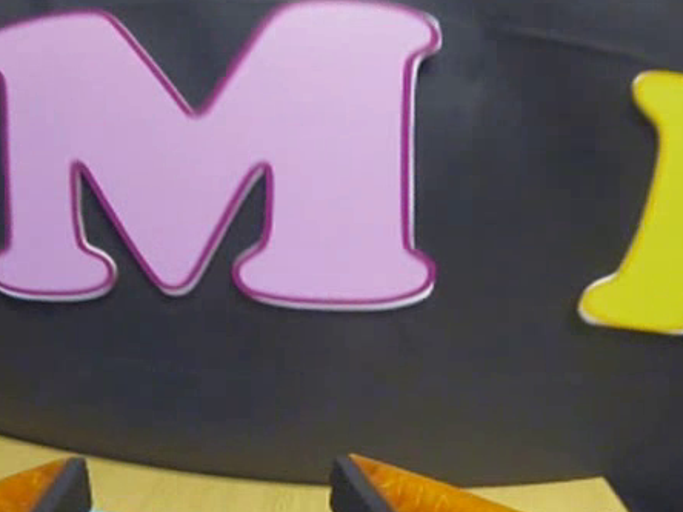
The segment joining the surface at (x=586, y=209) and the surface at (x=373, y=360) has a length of 0.259 metres.
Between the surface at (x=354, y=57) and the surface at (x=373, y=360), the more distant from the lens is the surface at (x=373, y=360).
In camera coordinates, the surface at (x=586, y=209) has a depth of 0.374 metres.
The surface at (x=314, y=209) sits 0.347 metres from the camera.
